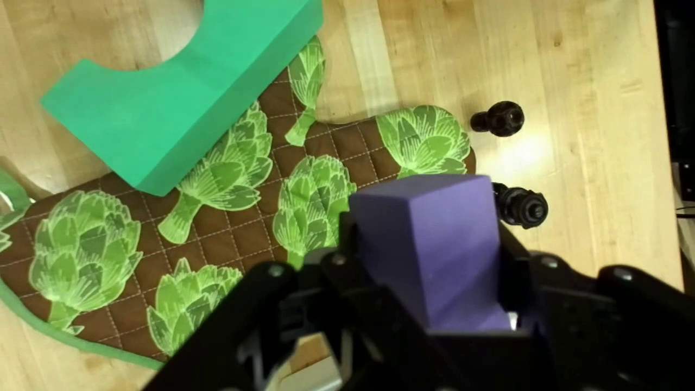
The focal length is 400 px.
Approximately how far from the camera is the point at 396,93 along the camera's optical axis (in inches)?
12.09

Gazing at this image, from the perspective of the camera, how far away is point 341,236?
14.7cm

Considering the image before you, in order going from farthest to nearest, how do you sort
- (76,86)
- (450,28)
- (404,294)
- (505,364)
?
(450,28)
(76,86)
(404,294)
(505,364)

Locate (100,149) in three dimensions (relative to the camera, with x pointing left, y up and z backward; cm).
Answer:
(13.3, 2.5, -21.4)

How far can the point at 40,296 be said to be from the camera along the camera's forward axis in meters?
0.241

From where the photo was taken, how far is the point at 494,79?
324 mm

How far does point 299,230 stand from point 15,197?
7.00 inches

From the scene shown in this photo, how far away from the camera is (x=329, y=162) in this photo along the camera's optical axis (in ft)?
0.907

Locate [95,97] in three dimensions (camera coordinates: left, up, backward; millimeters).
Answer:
(138, 54, -218)

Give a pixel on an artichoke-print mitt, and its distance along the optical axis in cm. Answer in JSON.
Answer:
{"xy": [233, 230], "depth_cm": 27.0}

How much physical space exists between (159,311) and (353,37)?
235 mm

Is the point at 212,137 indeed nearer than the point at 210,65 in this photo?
No

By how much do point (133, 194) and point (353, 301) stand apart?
0.680 ft

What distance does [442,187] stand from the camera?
0.416ft

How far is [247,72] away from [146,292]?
156 millimetres

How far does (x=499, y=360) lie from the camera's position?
0.087 meters

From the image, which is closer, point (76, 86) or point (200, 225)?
point (76, 86)

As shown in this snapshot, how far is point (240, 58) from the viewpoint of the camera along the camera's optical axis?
22.9 cm
